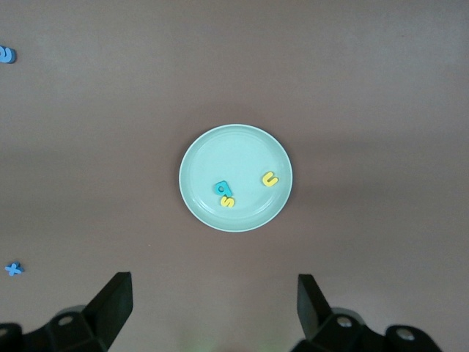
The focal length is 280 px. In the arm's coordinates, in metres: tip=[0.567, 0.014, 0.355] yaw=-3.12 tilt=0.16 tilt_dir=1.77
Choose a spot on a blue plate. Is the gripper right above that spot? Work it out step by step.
Blue plate: at (235, 154)
Where the gripper would land: (222, 156)
Offset right in the image ≈ 0.023 m
Offset up in the image ≈ 0.005 m
Image right, in the arm's axes = (cos(yaw), sin(yaw)) = (cos(-3.12), sin(-3.12)) = (-1.000, -0.022)
Image up, in the arm's axes = (-sin(yaw), cos(yaw)) = (0.022, -1.000)
Move = offset right × image right + offset up × image up = 0.023 × (-1.000, -0.022) + 0.005 × (0.022, -1.000) = (-0.023, -0.006) m
Target = tip + move = (0.567, 0.014) + (-0.023, -0.006) = (0.544, 0.008) m
Distance to move = √((-0.023)² + (-0.006)²) = 0.024 m
Lined up (within 0.02 m)? 0.024 ≥ 0.02, so no
